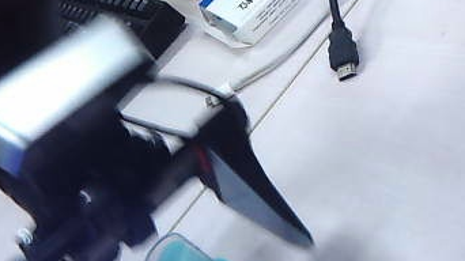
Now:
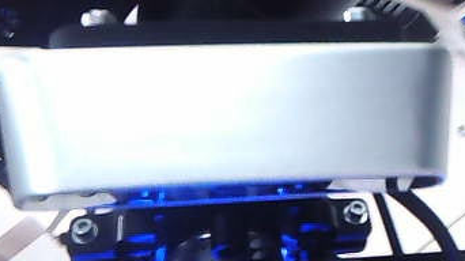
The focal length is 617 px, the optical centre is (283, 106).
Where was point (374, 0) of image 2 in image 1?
[122, 0]
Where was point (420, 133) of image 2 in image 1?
moved
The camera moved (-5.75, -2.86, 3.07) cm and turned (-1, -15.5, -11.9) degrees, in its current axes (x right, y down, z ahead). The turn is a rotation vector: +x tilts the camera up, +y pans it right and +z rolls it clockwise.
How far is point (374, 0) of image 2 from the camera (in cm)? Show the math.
Same point in image 1: (122, 0)
Lens distortion: small
Without the rotation = (122, 0) rotated by (1, 15.5, 11.9) degrees = (317, -21)
Disparity in x = 317 − 374 = -57 px
Pixels from centre = 317 − 283 = 34 px
Depth = (focal length × move right − pixels from centre × move ahead) / disparity = (617 × (-5.75) − 34 × 3.07) / (-57) = (-3547.75 − 104.38) / (-57) = -3652.13 / (-57) = 64.1 cm
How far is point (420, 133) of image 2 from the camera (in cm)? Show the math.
Same point in image 1: it moved, so can't triangulate
Depth ≈ 9.9 cm
